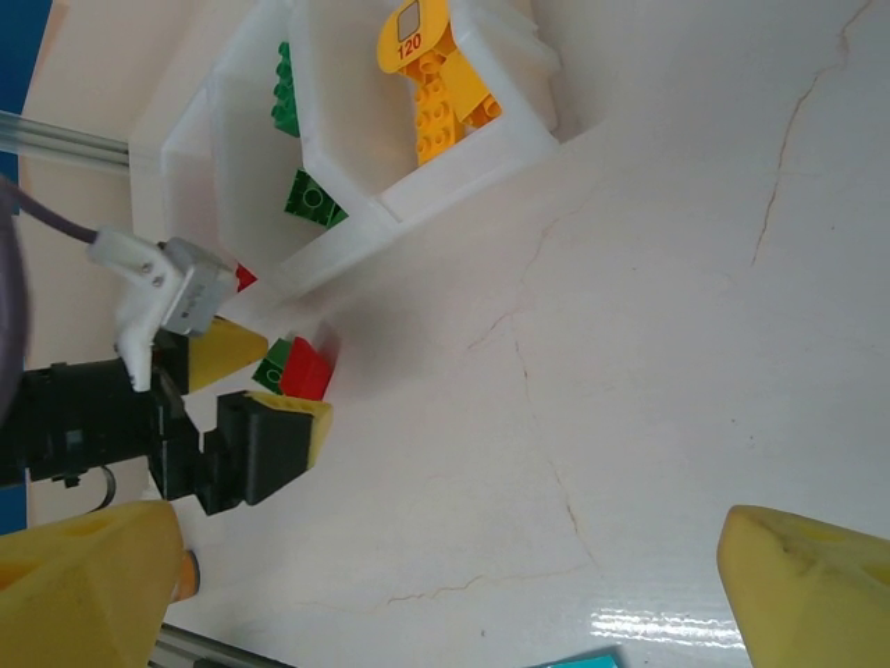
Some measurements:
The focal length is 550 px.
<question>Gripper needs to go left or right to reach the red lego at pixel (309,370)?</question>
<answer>Left.</answer>
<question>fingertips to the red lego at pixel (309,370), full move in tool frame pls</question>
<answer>10.4 cm to the left, then 13.8 cm down, then 28.6 cm forward.</answer>
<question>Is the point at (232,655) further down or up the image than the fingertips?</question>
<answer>Down.</answer>
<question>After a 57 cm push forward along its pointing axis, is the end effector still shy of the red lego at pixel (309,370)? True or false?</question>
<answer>False.</answer>
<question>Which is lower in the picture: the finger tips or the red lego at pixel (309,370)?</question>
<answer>The finger tips.</answer>
